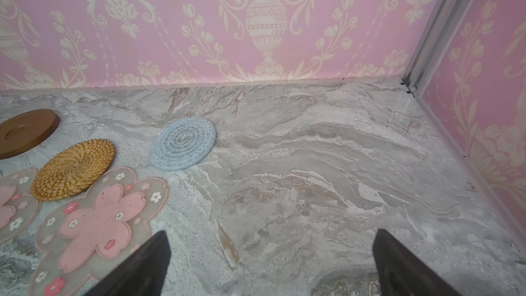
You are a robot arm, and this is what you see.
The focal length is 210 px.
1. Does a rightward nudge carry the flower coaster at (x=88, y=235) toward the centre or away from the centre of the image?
Toward the centre.
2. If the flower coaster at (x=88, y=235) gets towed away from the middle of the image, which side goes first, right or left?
Left.
